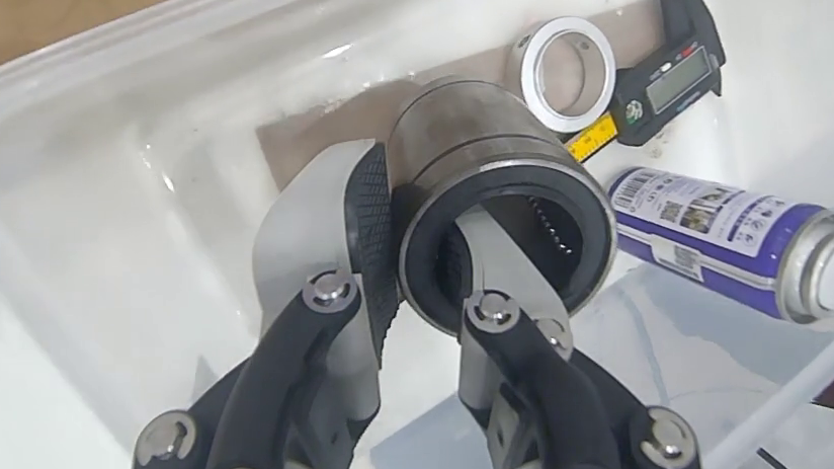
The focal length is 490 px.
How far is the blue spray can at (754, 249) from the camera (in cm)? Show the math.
Real size ~ 4.1 cm
Edge pixels: (742, 304), (767, 195)
Apparent size = sqrt((767 - 742)**2 + (304 - 195)**2) = 112 px
Distance from the camera = focal length * real size / apparent size = 490 * 4.1 / 112 = 17.9 cm
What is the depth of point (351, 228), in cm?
10.8
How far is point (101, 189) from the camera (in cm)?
17.1
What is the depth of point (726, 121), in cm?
26.7
